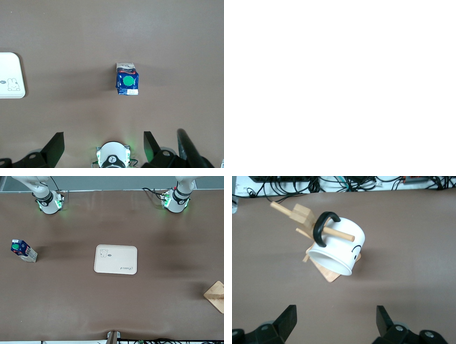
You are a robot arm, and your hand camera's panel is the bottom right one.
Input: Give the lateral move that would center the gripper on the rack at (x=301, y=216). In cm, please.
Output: Something like 5.4 cm left.
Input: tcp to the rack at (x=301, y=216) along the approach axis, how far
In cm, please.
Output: Roughly 4.7 cm ahead of the tips.
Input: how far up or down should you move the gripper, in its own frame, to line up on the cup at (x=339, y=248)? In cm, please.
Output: Should be 7.9 cm up.
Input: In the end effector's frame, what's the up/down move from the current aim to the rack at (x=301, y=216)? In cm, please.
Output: Just 12.5 cm up.
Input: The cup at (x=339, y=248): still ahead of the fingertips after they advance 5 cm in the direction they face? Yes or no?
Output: yes
